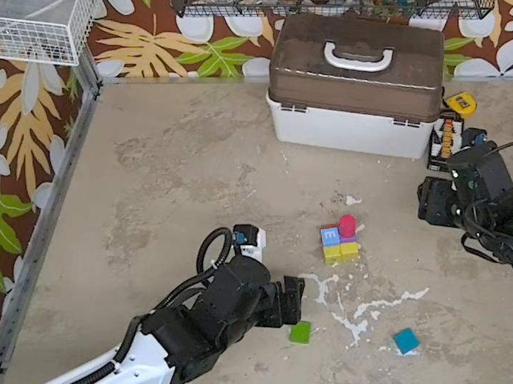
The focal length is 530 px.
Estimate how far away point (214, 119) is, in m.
1.165
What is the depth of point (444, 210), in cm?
76.4
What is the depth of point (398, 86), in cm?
92.3
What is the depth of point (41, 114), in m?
1.061
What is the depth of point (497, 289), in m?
0.923
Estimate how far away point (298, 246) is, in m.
0.967
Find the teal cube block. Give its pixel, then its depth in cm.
(407, 341), 86.3 cm
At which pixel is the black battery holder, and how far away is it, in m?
(446, 138), 1.103 m
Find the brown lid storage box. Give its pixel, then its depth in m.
(341, 85), 0.939 m
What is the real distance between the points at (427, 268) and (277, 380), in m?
0.318
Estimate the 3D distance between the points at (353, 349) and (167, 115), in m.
0.648
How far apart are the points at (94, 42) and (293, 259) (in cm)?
66.8
